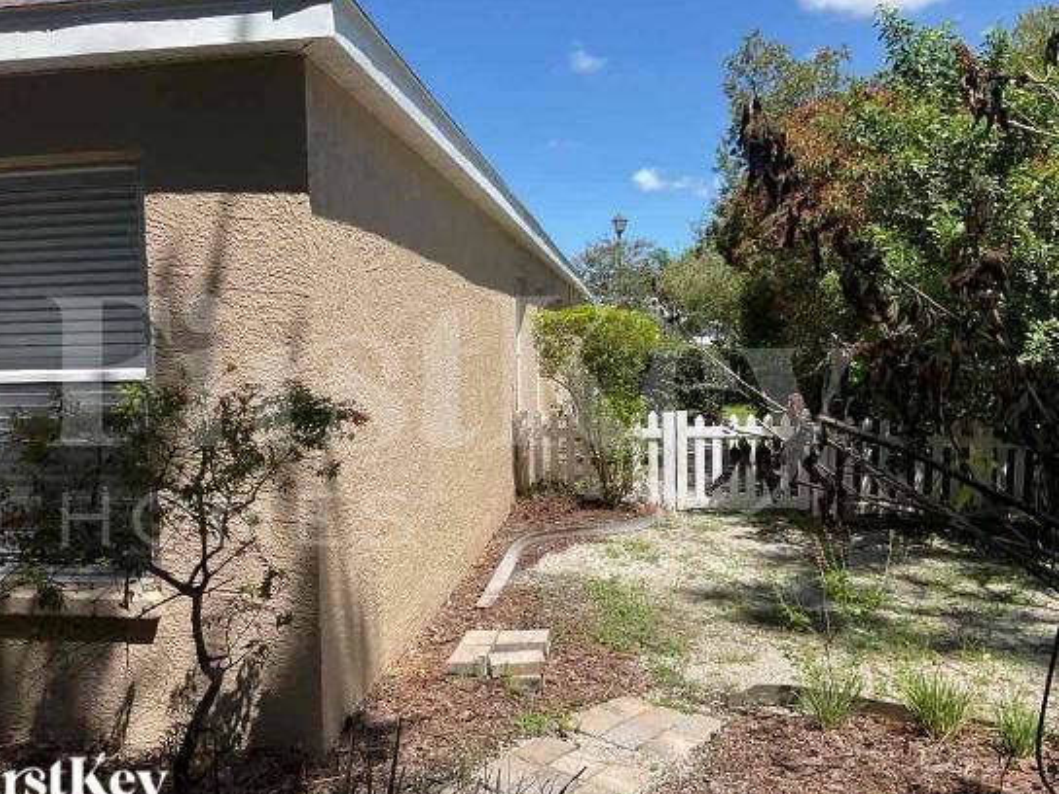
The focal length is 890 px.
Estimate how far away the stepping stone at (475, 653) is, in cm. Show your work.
Endpoints: (446, 671), (498, 630)
Actual size ≈ 36.9 cm
Size in the image = √((498 - 446)² + (671 - 630)²) = 66 px
Depth = focal length · actual size / size in the image = 890 · 36.9 / 66 = 497.6 cm
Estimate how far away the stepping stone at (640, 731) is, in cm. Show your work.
Endpoints: (613, 745), (672, 709)
Actual size ≈ 32.1 cm
Size in the image = √((672 - 613)² + (745 - 709)²) = 69 px
Depth = focal length · actual size / size in the image = 890 · 32.1 / 69 = 414.0 cm
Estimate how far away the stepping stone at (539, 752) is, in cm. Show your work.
Endpoints: (516, 758), (573, 743)
Actual size ≈ 26.1 cm
Size in the image = √((573 - 516)² + (758 - 743)²) = 59 px
Depth = focal length · actual size / size in the image = 890 · 26.1 / 59 = 393.7 cm
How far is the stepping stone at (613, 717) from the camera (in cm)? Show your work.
Endpoints: (577, 730), (642, 699)
Actual size ≈ 34.8 cm
Size in the image = √((642 - 577)² + (730 - 699)²) = 72 px
Depth = focal length · actual size / size in the image = 890 · 34.8 / 72 = 430.2 cm
